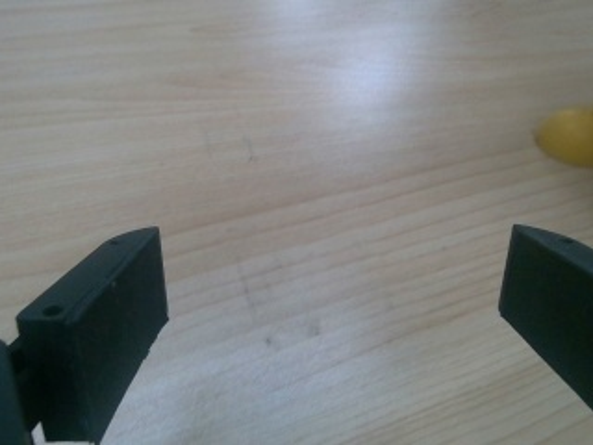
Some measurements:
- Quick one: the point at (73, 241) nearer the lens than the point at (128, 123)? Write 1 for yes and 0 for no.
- 1
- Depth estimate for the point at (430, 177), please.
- Approximately 21.4 centimeters
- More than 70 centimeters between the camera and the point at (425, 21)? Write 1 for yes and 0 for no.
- 0
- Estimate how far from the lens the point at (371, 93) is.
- Approximately 25.0 centimeters
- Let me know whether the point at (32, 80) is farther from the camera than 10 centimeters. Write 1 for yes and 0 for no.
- 1
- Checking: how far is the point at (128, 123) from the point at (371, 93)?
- Approximately 14.4 centimeters
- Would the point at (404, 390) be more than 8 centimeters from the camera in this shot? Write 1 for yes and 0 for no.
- 1
